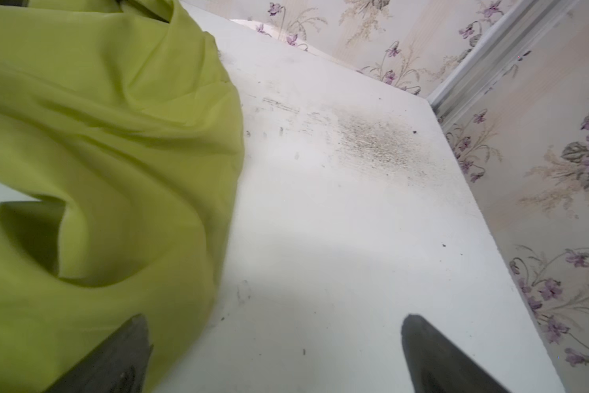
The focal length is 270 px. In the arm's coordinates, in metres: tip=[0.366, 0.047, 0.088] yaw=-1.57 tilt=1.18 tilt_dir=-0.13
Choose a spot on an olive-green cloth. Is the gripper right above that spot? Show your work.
Olive-green cloth: pixel (77, 93)
Where the gripper would land: (227, 361)
Offset right in the image ≈ -0.105 m
Offset up in the image ≈ 0.102 m
Image right, in the arm's axes = (cos(yaw), sin(yaw)) = (cos(-1.57), sin(-1.57)) = (0.001, -1.000)
Image up, in the arm's axes = (-sin(yaw), cos(yaw)) = (1.000, 0.001)
Move = offset right × image right + offset up × image up = -0.105 × (0.001, -1.000) + 0.102 × (1.000, 0.001) = (0.102, 0.105) m
New position = tip + move = (0.366, 0.047) + (0.102, 0.105) = (0.468, 0.152) m
Distance to move = √(0.102² + 0.105²) = 0.146 m
Lined up (within 0.02 m)? 0.146 ≥ 0.02, so no
